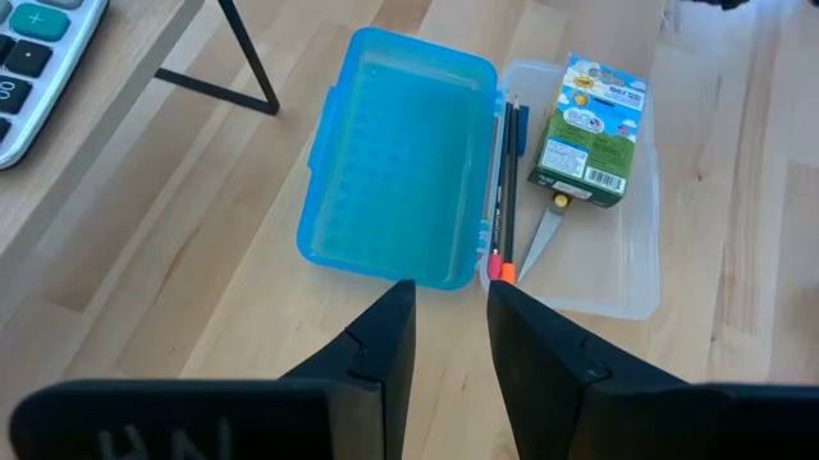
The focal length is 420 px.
1. I'm teleoperating. How do I nudge the gripper in its own frame to get to the yellow-green crayon box at column 590, row 134? Roughly is fine.
13 centimeters right, 2 centimeters up, 25 centimeters forward
2. Is the lid at column 402, row 146 on the left or right of the gripper as seen in the photo?
left
3. Need depth of the lid at column 402, row 146 from the camera. Roughly is fine.
36 centimeters
